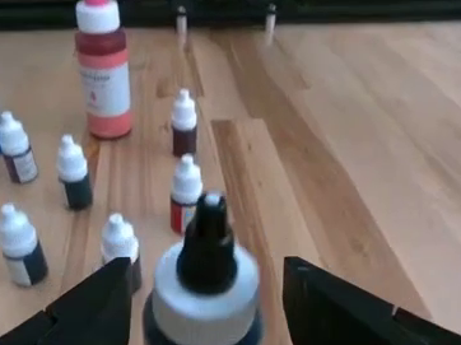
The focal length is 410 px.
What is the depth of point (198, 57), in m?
0.434
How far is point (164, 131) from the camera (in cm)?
33.0
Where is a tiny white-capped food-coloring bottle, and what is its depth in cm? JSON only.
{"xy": [22, 251], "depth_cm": 20.0}
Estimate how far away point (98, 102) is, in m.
0.295
